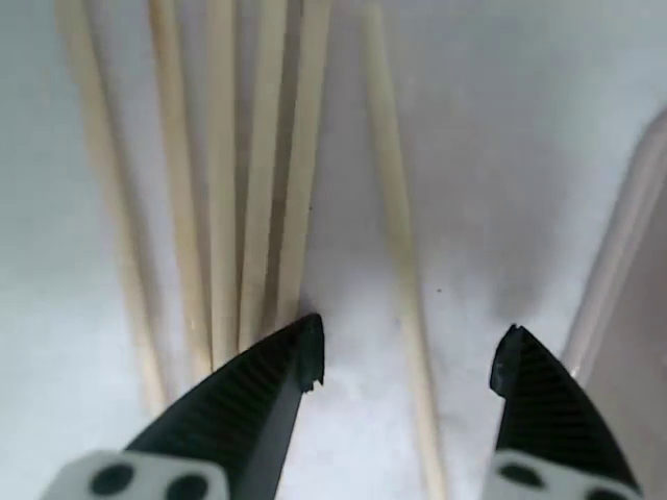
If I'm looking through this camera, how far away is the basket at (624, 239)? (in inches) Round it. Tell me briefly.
The basket at (624, 239) sits about 5 inches away.
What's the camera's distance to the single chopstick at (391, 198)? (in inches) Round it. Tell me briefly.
That's 5 inches.
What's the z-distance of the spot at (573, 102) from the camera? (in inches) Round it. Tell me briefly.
The spot at (573, 102) sits about 5 inches away.
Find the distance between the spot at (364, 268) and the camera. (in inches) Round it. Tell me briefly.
Looks like 5 inches.
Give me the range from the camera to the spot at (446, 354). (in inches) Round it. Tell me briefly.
I'd say 6 inches.
